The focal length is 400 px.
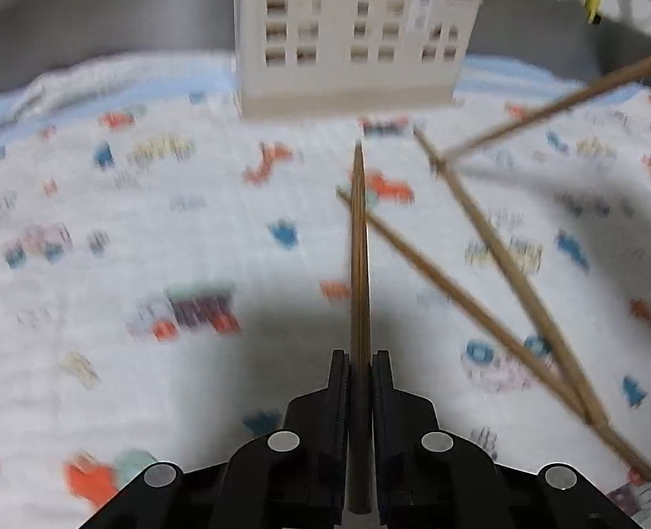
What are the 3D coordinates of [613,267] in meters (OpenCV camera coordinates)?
(0.188, 0.002, 0.214)

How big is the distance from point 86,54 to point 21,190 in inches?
6.41

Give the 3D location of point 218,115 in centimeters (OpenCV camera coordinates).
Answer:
(-8.6, -11.6, 29.3)

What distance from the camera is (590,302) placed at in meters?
0.194

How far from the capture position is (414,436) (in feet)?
0.273

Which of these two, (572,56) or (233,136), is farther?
(572,56)

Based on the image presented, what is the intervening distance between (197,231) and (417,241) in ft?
0.398

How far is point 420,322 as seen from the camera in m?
0.184

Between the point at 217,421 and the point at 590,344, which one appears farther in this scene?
the point at 590,344

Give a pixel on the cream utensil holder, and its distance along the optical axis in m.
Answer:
(351, 35), 0.252 m

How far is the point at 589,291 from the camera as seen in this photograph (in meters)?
0.199

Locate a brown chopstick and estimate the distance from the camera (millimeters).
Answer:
[360,262], 197 millimeters

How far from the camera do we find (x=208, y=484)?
0.075 meters

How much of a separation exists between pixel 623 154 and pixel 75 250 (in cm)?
47.7

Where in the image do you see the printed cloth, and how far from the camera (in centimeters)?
[65, 243], 20.2 centimeters

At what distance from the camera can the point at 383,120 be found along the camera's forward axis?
30.0 centimetres

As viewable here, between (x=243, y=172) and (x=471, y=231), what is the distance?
145mm

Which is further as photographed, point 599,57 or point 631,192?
point 599,57

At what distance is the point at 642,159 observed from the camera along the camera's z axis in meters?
0.319

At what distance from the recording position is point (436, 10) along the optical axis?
24.9cm
